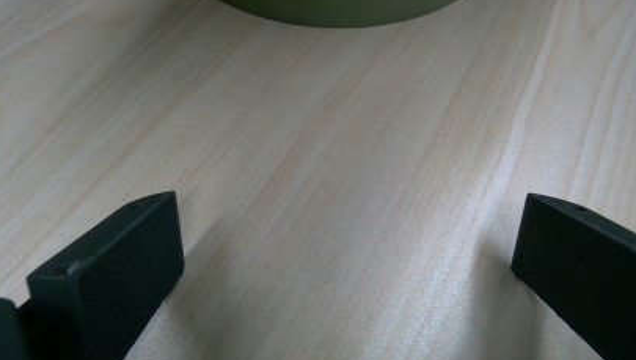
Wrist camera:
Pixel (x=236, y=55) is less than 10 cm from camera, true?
no
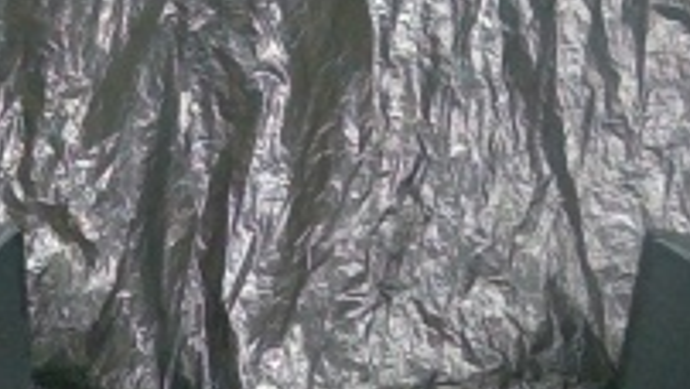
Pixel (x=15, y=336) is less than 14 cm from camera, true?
yes
